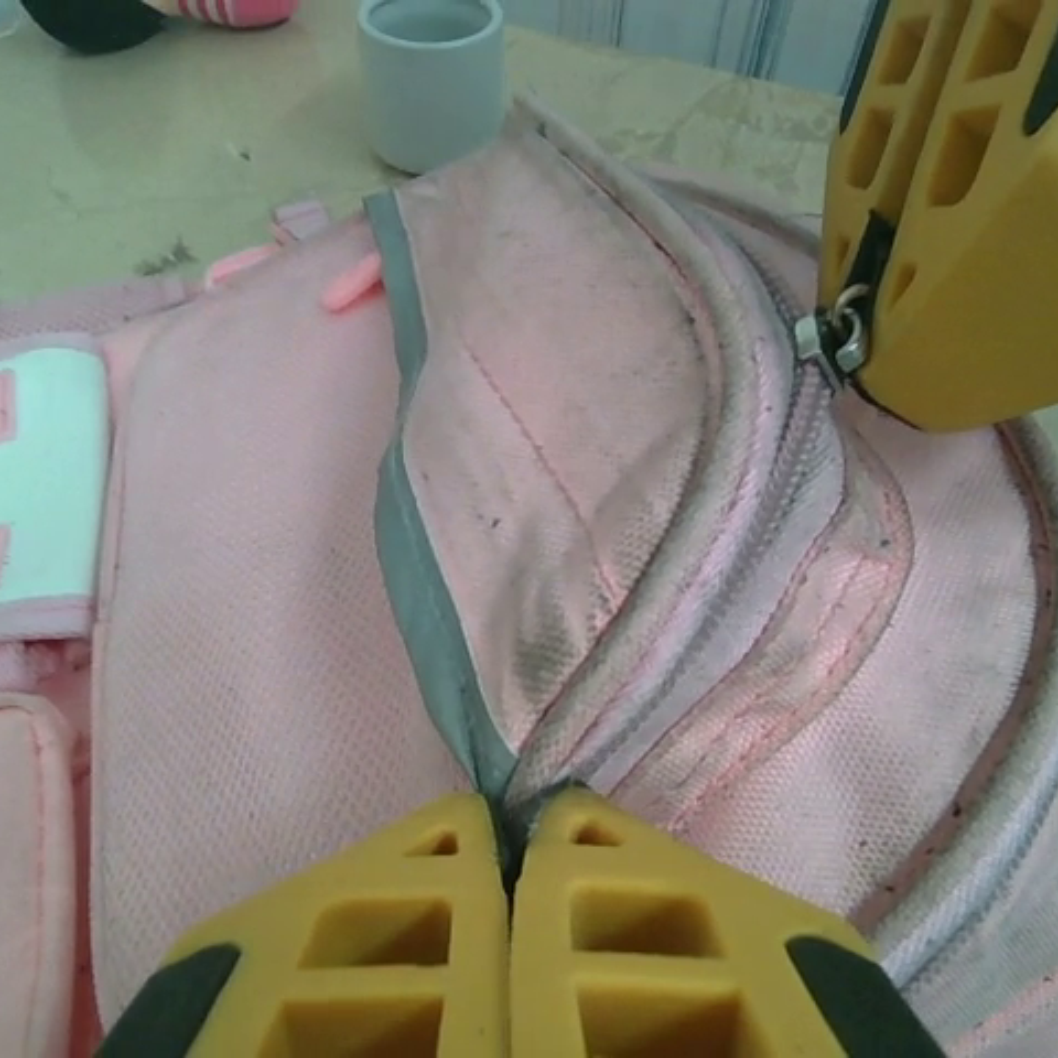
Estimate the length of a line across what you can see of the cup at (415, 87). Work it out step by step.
Physical size ≈ 7.4 cm
Endpoints: (364, 87), (505, 87)
Size in pixels = 505 − 364 = 141 px
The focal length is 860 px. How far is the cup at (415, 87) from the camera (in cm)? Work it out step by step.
Depth = focal length × physical size / size in pixels = 860 × 7.4 / 141 = 45.1 cm
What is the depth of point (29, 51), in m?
0.56
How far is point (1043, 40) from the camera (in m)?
0.08
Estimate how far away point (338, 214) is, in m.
0.45
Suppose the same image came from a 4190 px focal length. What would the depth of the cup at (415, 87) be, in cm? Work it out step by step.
Depth = focal length × physical size / size in pixels = 4190 × 7.4 / 141 = 219.9 cm
